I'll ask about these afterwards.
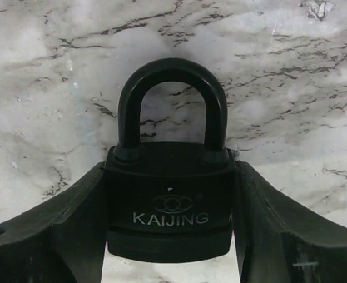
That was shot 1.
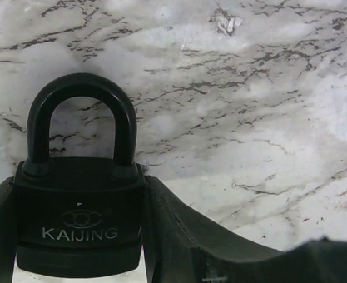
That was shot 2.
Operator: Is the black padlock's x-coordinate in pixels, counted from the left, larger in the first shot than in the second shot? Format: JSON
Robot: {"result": "yes"}
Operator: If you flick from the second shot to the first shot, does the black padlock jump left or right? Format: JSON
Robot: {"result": "right"}
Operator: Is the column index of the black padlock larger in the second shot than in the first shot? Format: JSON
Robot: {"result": "no"}
